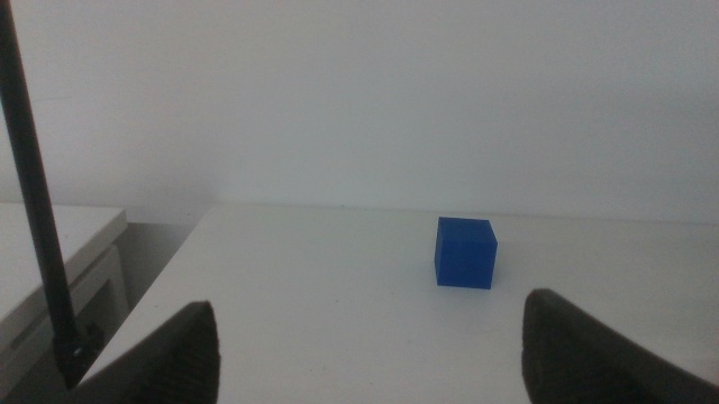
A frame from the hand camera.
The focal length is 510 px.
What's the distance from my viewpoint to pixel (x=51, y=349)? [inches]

19.2

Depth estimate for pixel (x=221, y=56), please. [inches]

23.4

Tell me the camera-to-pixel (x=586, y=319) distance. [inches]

3.9

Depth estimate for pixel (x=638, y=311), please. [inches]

18.4

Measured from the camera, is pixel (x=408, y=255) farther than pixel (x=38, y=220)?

Yep

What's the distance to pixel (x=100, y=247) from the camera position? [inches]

23.2

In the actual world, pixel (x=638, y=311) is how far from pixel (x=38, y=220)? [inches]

21.1

